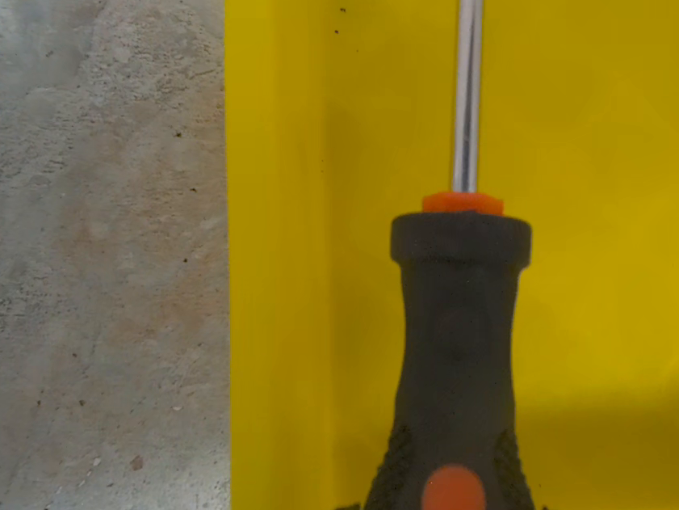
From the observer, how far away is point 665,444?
0.517ft

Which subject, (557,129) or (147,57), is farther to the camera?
(147,57)

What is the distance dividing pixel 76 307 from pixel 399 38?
13.0 cm

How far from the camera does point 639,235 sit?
16.0cm

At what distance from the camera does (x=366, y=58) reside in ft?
0.597

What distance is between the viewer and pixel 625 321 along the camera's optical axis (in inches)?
6.32

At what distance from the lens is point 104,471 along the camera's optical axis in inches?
7.39

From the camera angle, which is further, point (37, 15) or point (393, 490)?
point (37, 15)

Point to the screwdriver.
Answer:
(455, 313)

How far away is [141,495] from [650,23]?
0.215 meters

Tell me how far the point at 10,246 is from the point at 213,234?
6.2 cm

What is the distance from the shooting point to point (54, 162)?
0.193m

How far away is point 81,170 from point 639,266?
0.595ft

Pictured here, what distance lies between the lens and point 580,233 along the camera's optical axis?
0.538 feet

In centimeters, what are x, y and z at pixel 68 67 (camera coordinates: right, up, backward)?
(-8.5, 5.8, -19.3)

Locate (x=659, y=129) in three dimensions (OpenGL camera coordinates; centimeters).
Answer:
(10.6, 3.8, -16.0)

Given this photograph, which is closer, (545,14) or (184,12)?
(545,14)

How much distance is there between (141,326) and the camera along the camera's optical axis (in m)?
0.188
